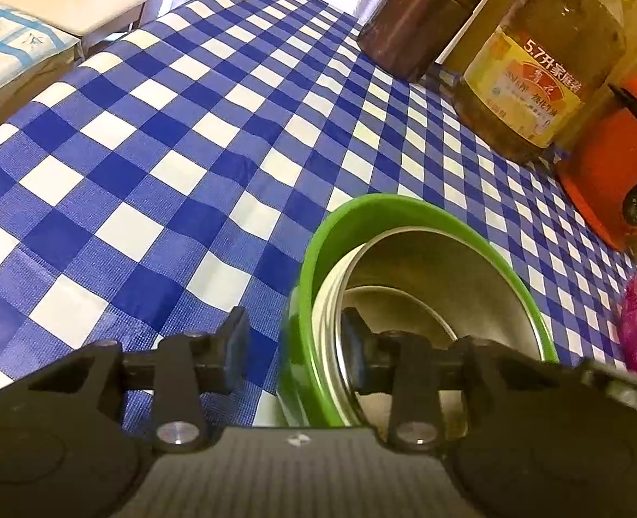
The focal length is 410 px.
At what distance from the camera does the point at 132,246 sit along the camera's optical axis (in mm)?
190

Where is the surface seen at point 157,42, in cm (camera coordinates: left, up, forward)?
(13.8, 18.3, 29.4)

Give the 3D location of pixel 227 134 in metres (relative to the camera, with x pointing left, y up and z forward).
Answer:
(0.065, 0.088, 0.275)

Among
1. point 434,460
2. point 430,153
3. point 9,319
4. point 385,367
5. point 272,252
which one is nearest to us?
point 434,460

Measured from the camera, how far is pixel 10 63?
529 millimetres

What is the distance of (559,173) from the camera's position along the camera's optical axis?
605 mm

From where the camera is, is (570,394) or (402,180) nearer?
(570,394)

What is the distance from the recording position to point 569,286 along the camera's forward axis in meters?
0.409

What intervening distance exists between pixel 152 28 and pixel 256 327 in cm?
28.6

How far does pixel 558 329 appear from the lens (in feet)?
1.128

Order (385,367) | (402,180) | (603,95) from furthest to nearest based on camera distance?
(603,95)
(402,180)
(385,367)

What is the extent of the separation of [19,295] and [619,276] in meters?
0.725

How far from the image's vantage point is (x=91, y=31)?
804 millimetres

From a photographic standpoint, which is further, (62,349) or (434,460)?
(62,349)

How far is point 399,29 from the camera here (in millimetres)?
471

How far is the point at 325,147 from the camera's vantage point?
32.6cm

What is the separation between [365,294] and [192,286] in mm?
85

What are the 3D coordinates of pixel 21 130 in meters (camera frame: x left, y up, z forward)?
(0.174, 0.071, 0.183)

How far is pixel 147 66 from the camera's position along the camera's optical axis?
27.3 cm

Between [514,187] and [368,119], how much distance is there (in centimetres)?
23.3

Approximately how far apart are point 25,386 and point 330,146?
0.298 meters

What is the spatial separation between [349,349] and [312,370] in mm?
12
